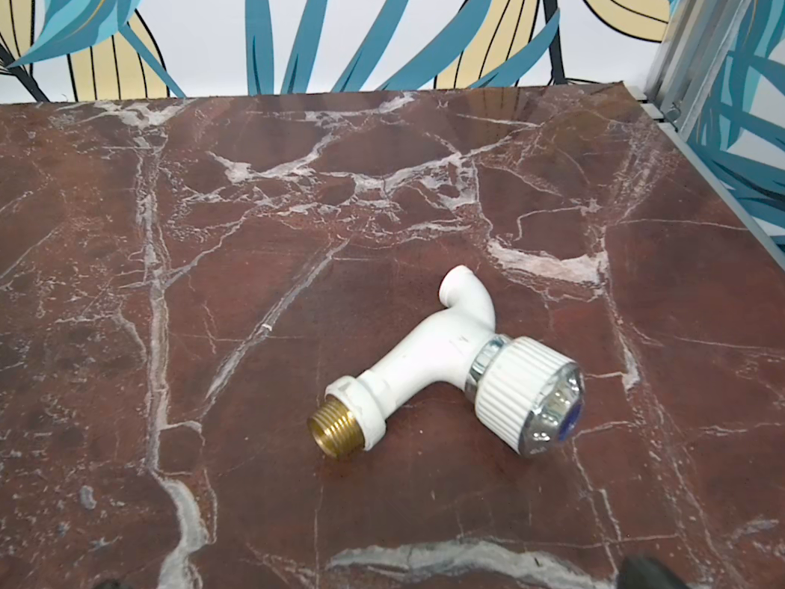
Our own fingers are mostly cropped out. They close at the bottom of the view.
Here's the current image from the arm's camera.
From the wrist camera view, how far is the white tap @ (447, 367) from the fingertips? (Unit: mm)
117 mm

